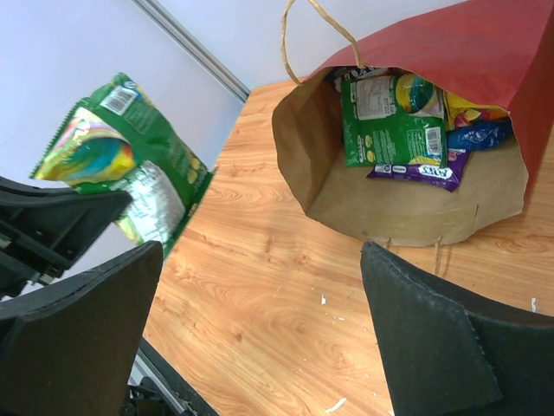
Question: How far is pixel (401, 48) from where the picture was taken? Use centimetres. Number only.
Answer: 34.9

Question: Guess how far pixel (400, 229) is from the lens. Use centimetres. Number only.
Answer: 46.8

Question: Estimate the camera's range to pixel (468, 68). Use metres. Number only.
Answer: 0.288

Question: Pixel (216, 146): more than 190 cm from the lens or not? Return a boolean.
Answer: False

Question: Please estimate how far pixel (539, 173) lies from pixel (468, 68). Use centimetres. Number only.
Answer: 19.1

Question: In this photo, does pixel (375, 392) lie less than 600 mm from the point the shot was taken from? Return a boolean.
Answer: True

